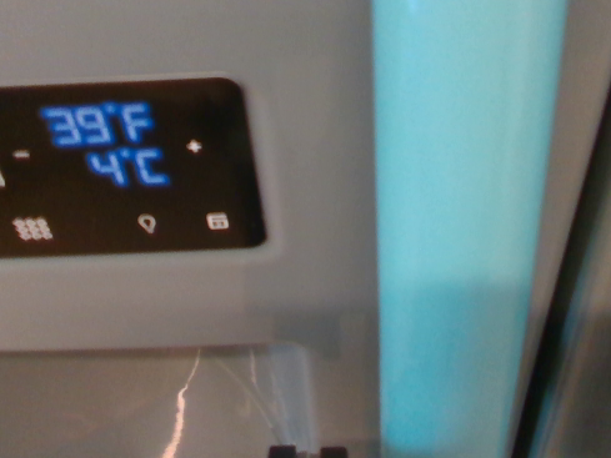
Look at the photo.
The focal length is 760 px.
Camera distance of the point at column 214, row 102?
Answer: roughly 12 centimeters
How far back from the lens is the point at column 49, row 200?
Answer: roughly 13 centimeters
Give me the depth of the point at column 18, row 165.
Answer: roughly 13 centimeters
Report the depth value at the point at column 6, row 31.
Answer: roughly 11 centimeters
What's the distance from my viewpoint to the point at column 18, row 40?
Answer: roughly 11 centimeters
